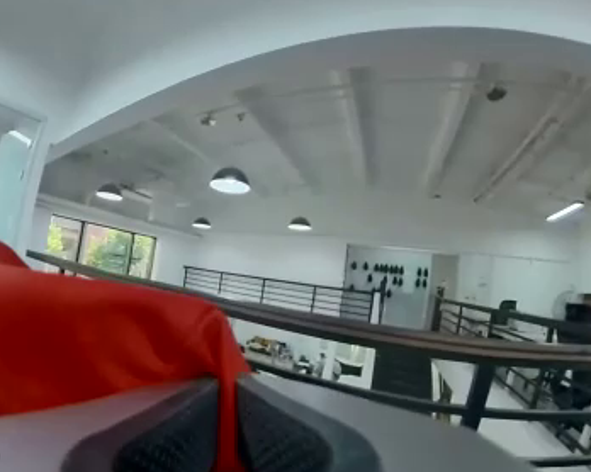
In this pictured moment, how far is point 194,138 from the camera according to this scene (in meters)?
4.614

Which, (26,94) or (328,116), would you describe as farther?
(328,116)

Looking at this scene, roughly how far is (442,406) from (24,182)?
342.3cm

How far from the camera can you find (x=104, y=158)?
15.630ft

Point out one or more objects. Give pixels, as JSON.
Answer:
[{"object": "garment", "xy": [41, 335]}]

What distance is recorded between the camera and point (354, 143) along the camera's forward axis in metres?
4.757

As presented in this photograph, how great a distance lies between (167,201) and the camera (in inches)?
219.52

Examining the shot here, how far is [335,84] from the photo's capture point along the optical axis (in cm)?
334.5

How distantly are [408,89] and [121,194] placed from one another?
5156 millimetres

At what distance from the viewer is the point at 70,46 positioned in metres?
1.852

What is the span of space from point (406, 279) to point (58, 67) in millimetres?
8101

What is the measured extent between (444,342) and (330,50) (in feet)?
4.236

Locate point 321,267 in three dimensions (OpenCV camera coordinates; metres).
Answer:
(0.667, 0.778, 6.479)

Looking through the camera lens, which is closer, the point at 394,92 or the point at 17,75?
the point at 17,75

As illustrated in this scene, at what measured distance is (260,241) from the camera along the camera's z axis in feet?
21.796

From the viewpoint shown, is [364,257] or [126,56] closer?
[126,56]

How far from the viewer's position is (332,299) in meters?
6.713

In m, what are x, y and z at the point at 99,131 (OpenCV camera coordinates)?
(-1.690, -0.981, 1.759)
